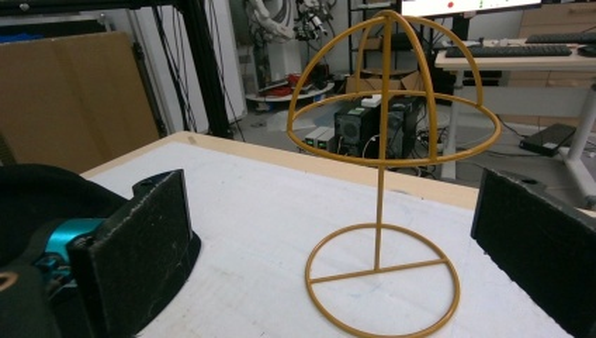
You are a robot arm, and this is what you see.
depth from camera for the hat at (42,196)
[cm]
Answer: Looks like 31.8 cm.
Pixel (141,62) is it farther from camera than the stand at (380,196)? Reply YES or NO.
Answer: YES
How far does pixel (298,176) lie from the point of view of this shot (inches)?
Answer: Around 21.1 in.
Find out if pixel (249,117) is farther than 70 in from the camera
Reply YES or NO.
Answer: YES
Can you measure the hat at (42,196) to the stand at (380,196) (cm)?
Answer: Roughly 34.5 cm.
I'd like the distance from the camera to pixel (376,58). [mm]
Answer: Roughly 3254 mm from the viewpoint.
